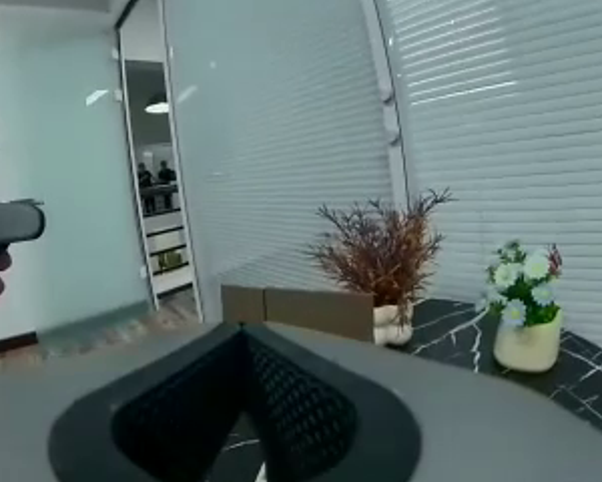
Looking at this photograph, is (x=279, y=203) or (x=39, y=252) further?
(x=39, y=252)

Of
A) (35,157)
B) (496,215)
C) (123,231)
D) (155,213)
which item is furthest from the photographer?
(155,213)

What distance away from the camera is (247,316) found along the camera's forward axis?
1.574ft

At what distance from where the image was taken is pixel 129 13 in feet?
5.03

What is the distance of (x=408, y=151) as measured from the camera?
2.175ft

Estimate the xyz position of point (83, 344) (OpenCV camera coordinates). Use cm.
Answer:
(-143.6, 78.1, 175.6)

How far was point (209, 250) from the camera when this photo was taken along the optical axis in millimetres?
1374

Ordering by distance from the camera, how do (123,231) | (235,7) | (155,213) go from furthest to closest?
1. (155,213)
2. (123,231)
3. (235,7)

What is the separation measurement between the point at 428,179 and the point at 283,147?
0.45 metres

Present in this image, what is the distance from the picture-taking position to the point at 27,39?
124.0 cm

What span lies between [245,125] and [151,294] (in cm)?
182.6

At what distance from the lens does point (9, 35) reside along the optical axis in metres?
1.14

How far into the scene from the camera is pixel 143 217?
212.9 cm

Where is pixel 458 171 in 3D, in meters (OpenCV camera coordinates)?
(0.332, -0.132, 0.606)

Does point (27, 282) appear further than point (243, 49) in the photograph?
Yes

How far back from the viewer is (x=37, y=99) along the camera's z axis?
4.587 feet

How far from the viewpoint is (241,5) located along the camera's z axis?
839 mm

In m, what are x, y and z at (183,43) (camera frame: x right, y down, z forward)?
(-0.519, -0.900, 1.121)

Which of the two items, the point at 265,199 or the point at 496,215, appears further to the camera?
the point at 265,199

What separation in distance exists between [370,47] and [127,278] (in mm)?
2227

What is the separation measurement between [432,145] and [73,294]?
7.508ft

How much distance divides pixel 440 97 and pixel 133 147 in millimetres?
2151

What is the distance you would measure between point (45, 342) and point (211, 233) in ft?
5.26
